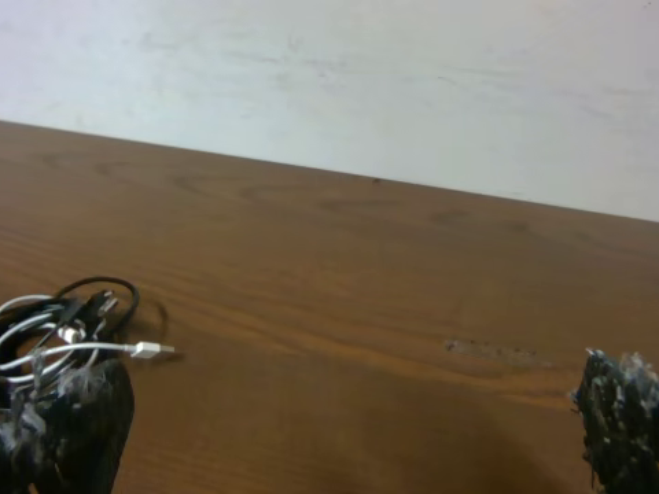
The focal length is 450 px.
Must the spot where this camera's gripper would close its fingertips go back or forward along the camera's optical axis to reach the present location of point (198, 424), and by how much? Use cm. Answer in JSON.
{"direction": "forward", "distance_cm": 18.0}

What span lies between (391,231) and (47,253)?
0.337 m

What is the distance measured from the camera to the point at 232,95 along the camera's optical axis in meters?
0.608

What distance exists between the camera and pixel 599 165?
0.530m

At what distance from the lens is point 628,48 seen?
469 mm

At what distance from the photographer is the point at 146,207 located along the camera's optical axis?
1.656 feet

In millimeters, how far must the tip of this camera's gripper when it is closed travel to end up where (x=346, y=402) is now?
210

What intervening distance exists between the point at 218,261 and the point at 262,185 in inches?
6.74

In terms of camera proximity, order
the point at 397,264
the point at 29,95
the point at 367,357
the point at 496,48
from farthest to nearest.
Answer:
1. the point at 29,95
2. the point at 496,48
3. the point at 397,264
4. the point at 367,357

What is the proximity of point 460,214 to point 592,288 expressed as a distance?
16.7 cm

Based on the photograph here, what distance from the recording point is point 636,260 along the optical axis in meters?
0.463

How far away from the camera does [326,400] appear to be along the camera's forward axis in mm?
295

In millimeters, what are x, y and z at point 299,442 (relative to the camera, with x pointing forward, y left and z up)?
(268, 17, -117)

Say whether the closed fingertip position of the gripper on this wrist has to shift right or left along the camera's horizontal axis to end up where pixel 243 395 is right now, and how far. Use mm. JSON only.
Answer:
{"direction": "left", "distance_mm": 60}

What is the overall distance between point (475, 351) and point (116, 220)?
0.381 meters

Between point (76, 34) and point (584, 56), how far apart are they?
0.658 meters

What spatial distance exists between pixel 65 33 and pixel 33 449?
729 mm

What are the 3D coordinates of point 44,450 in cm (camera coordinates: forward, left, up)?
(7.0, 4.4, -3.1)

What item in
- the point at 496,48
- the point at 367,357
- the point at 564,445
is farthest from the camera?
the point at 496,48

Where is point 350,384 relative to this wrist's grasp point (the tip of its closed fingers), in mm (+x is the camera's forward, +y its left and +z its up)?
(212, -11, -60)

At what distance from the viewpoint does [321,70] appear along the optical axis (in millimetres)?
563

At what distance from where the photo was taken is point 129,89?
2.118 feet

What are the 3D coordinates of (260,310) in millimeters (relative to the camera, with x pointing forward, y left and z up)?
(366, 56, -52)

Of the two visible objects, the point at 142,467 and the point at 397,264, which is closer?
the point at 142,467

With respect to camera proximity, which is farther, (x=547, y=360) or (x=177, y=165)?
(x=177, y=165)

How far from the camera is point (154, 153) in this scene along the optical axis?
2.101 feet

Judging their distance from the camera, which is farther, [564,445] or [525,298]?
[525,298]
